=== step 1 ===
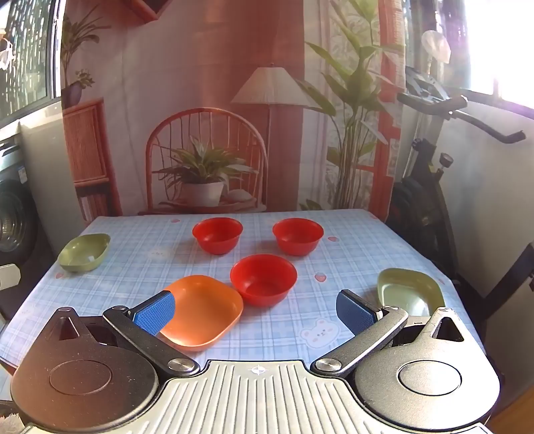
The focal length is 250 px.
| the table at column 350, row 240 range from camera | 62.3 centimetres |
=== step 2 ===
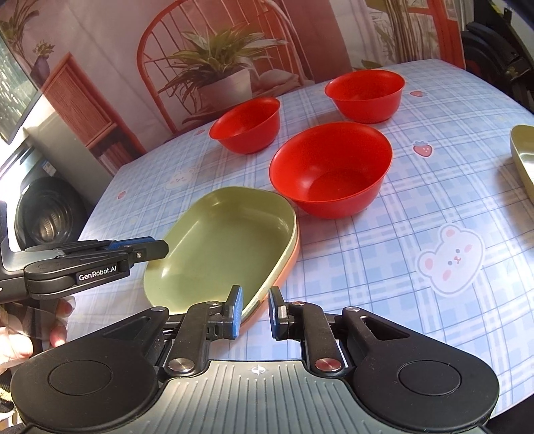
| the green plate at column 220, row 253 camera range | 22.5 centimetres |
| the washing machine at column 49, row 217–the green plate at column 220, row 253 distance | 150.2 centimetres |
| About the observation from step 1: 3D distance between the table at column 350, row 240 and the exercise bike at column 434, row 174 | 50.2 centimetres |
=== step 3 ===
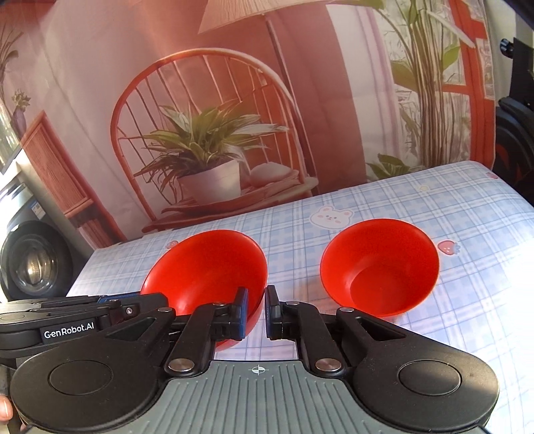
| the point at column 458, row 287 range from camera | 20.0 centimetres |
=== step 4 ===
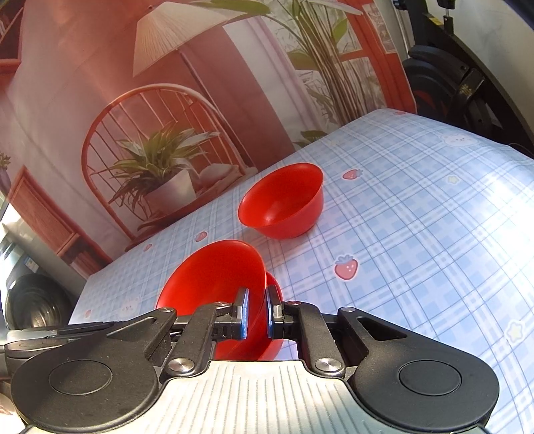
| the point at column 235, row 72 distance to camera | 47.9 centimetres |
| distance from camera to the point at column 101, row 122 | 48.5 centimetres |
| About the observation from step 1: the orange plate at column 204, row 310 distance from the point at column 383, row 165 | 80.4 centimetres |
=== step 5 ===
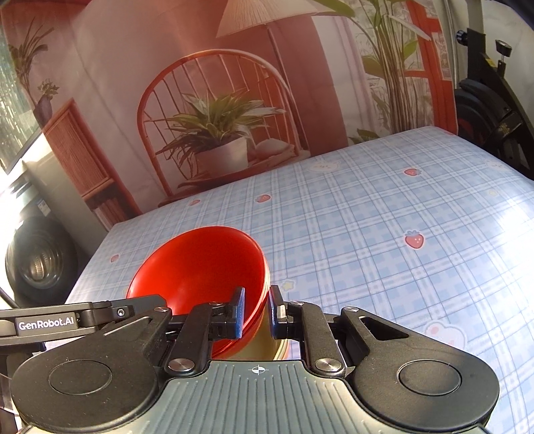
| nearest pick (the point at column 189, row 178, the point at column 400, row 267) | The point at column 400, row 267 |
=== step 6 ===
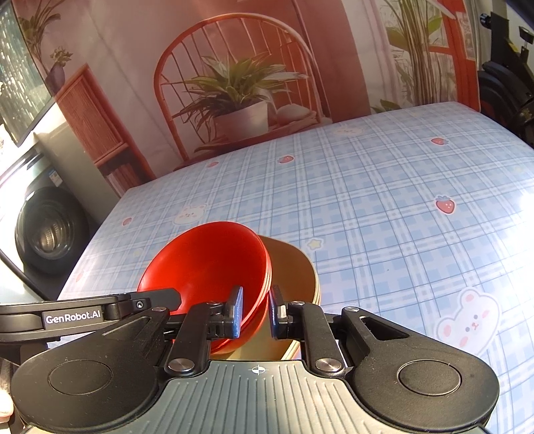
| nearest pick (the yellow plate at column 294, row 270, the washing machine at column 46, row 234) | The yellow plate |
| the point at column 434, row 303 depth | 16.7 centimetres |
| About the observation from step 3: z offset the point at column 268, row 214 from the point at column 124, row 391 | 39.2 centimetres |
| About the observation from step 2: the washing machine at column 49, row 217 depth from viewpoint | 112.1 centimetres |
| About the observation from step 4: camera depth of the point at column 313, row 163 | 42.1 centimetres |
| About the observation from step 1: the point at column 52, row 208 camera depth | 118.7 centimetres |
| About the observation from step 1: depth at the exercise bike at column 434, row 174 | 74.6 centimetres |
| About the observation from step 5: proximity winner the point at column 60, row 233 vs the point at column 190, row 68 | The point at column 190, row 68 |
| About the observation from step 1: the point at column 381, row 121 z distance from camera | 74.9 centimetres |
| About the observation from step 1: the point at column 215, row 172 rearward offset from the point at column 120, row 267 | 28.7 centimetres |
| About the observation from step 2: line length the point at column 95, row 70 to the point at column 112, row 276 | 68.1 centimetres |
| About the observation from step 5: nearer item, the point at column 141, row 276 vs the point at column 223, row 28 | The point at column 141, row 276 |
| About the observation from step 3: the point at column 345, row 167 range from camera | 50.7 centimetres |
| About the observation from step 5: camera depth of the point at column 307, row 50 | 46.9 centimetres |
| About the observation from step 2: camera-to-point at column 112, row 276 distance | 16.6 centimetres |
